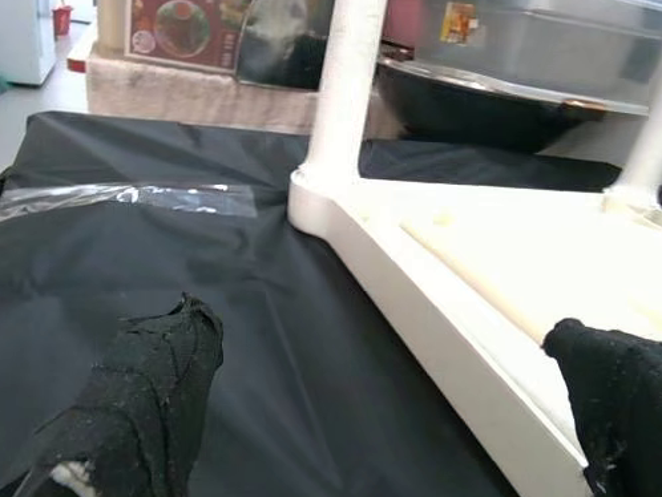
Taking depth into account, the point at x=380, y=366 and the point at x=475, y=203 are 225 mm apart.
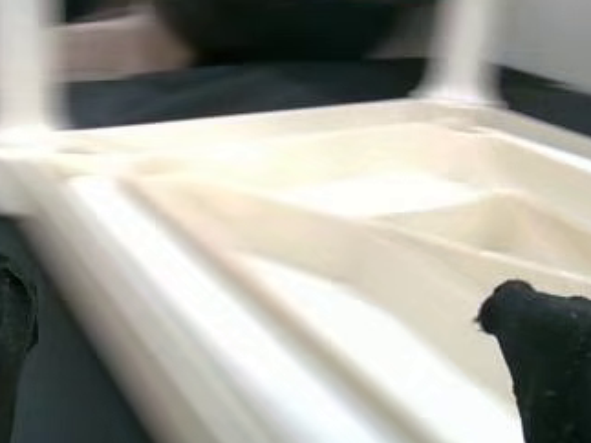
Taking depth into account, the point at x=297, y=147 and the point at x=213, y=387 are 261 mm apart.
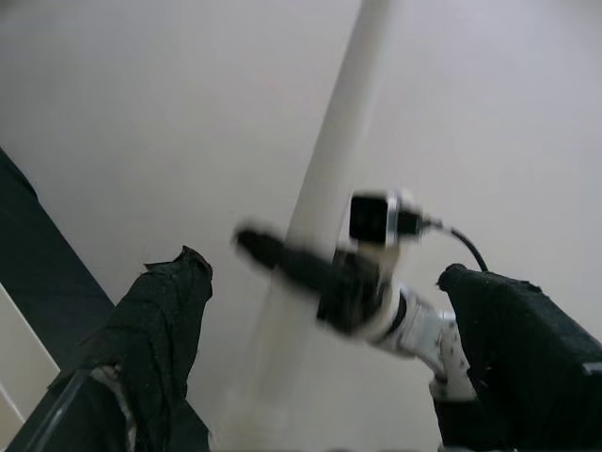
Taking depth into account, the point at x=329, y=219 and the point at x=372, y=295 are 63 mm apart.
